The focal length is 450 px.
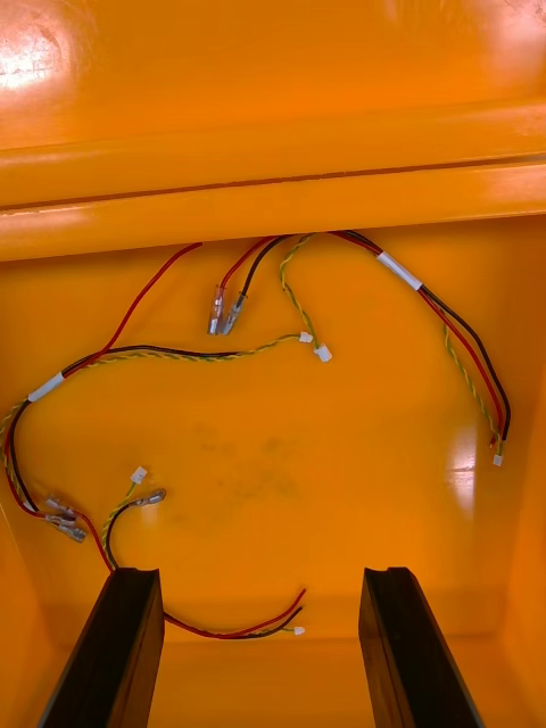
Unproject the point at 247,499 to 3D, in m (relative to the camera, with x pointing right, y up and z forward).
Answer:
(-0.009, -0.077, 0.254)

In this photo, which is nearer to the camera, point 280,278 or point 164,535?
point 280,278

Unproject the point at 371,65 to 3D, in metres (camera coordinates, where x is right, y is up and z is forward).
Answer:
(0.042, 0.116, 0.173)

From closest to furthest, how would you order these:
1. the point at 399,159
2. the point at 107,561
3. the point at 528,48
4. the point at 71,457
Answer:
1. the point at 399,159
2. the point at 528,48
3. the point at 71,457
4. the point at 107,561

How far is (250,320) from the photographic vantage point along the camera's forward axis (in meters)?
0.213

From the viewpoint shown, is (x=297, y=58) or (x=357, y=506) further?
(x=357, y=506)

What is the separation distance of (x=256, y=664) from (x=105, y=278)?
260 mm

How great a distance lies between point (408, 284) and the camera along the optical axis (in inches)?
8.10

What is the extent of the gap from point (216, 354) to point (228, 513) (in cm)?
10.0

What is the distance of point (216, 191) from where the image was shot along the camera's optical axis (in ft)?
0.433

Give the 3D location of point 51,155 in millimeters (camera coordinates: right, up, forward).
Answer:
(-62, 61, 131)

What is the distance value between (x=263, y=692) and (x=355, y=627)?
70 millimetres

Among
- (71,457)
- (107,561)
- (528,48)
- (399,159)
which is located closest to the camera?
(399,159)

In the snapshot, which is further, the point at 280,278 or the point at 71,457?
the point at 71,457

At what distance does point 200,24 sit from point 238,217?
0.306 feet

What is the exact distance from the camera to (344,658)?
0.289m

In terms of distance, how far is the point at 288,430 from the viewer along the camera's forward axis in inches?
9.30

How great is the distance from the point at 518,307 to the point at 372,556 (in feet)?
0.536

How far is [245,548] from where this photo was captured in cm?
26.8

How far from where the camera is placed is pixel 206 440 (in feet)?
0.786

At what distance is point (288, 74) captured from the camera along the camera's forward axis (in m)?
0.175

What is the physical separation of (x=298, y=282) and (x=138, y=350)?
0.084m

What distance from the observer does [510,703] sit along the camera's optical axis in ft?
0.852
